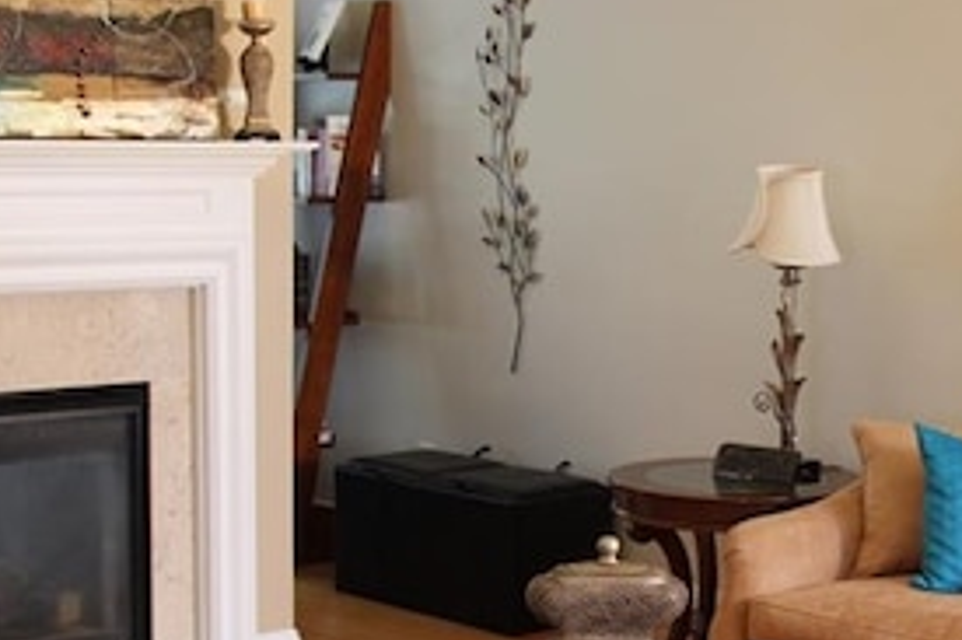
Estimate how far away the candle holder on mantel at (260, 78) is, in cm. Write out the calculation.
Endpoints: (257, 1), (257, 139)
Physical size ≈ 32.9 cm
Apparent size = 139 − 1 = 138 px
Focal length ≈ 2090 px
Depth = focal length × physical size / apparent size = 2090 × 32.9 / 138 = 498.3 cm
